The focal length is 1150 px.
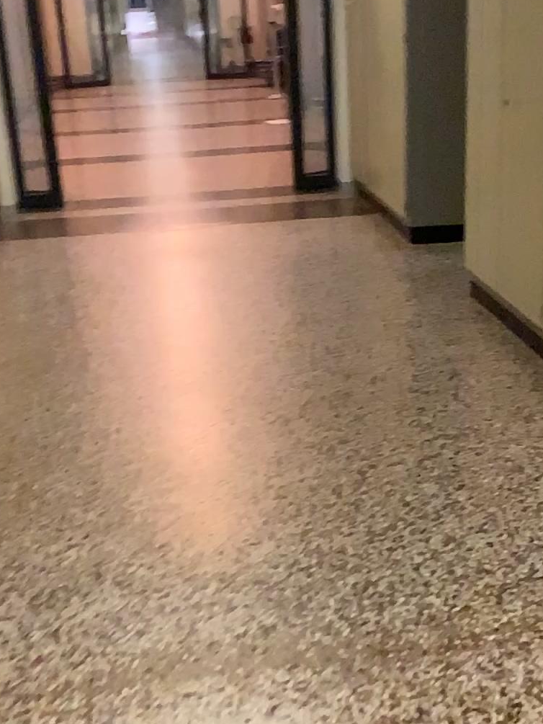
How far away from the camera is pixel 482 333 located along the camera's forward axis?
4.93 metres

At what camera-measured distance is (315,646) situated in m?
2.68

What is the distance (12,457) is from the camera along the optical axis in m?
3.91

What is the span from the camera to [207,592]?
2.96m

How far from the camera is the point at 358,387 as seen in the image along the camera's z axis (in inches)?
173

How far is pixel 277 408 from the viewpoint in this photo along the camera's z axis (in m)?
4.23

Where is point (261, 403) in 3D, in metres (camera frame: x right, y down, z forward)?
(-0.04, 0.16, 4.30)

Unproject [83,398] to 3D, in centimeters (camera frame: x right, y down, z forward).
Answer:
(-73, 14, 445)

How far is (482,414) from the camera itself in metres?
4.07

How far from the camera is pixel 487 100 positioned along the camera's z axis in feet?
15.7

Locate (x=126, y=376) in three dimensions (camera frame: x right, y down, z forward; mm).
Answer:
(-587, 60, 4661)

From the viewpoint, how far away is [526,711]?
2373 mm
